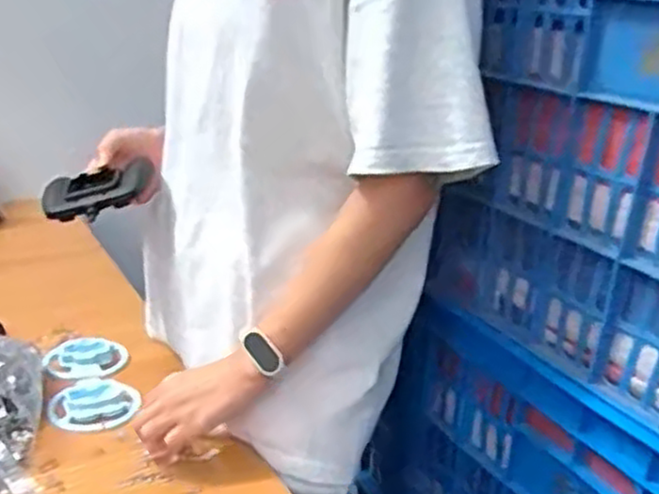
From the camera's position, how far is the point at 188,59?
787mm

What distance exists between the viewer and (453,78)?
2.114 ft

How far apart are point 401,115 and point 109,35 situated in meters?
0.954

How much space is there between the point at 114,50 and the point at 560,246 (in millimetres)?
1024

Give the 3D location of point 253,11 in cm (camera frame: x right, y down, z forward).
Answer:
(-6.6, -19.4, 68.5)

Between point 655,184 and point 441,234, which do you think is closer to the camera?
point 655,184

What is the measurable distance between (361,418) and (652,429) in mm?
266

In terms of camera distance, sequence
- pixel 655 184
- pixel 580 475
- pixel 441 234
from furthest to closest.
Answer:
1. pixel 441 234
2. pixel 580 475
3. pixel 655 184

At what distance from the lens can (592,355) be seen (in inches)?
28.22

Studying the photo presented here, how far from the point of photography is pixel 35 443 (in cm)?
74.2

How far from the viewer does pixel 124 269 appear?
0.955m

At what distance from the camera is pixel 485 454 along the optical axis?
869 mm

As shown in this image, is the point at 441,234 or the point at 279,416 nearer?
the point at 279,416

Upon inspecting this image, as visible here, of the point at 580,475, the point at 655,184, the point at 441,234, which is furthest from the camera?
the point at 441,234

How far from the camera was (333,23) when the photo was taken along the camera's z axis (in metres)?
0.669

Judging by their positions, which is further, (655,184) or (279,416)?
(279,416)

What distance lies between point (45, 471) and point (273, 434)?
0.759ft

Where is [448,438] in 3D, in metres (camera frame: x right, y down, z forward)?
(0.148, 0.241, 0.928)

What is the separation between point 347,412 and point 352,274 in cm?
14.5

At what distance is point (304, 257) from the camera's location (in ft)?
2.316

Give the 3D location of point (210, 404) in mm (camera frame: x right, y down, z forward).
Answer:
(-114, 151, 704)

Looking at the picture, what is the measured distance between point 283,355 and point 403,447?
0.393 m

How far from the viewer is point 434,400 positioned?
940mm
